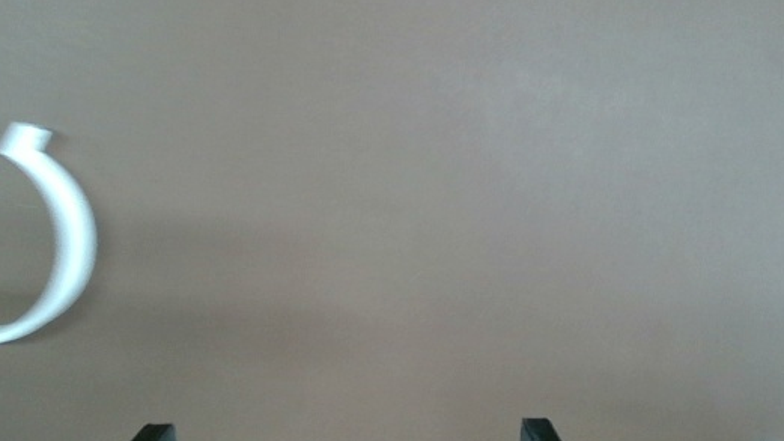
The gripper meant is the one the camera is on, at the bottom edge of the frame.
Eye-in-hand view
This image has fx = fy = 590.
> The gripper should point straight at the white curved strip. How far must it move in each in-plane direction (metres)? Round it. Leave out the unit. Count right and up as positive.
[-0.27, 0.09]
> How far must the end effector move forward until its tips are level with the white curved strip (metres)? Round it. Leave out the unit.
0.28
